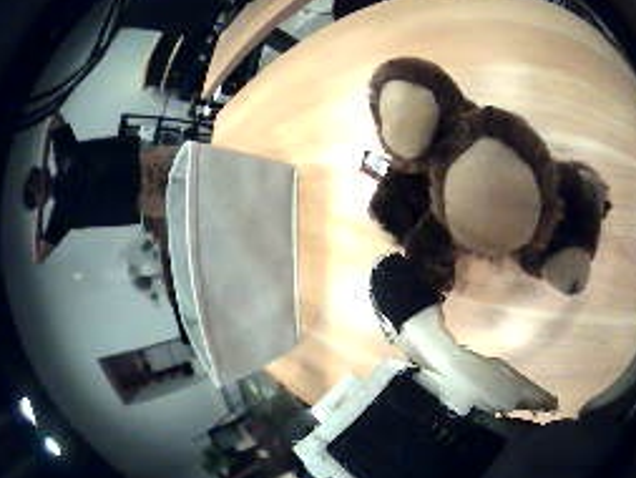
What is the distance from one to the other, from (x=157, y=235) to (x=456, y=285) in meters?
2.475

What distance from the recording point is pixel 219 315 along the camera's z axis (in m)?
0.215

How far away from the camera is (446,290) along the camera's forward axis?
14.1 centimetres

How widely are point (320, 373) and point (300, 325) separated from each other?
0.097 meters

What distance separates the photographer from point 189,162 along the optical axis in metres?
0.176

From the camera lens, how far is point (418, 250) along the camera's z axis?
0.463ft

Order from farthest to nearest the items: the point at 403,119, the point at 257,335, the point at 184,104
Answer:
the point at 184,104 > the point at 257,335 > the point at 403,119

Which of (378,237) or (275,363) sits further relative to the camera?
(275,363)

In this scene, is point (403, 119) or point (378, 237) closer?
point (403, 119)

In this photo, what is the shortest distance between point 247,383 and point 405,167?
3861 millimetres

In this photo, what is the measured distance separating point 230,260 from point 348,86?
28.0cm

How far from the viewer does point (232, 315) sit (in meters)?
0.228

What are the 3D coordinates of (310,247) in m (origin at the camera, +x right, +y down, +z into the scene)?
(-0.011, 0.013, 0.285)

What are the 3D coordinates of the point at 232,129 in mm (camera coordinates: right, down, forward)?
(-240, -301, 458)

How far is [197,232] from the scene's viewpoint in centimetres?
19.2

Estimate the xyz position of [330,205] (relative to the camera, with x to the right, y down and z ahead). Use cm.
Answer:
(1.7, -4.6, 25.3)

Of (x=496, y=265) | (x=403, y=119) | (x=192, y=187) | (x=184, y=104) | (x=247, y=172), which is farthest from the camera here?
(x=184, y=104)

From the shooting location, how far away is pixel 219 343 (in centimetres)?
21.4

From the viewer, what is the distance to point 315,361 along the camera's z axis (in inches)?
11.89

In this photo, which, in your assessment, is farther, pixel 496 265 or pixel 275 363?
pixel 275 363

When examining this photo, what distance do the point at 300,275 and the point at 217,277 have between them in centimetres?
13.2

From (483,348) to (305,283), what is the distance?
0.833ft

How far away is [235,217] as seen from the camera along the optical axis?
22.6 cm
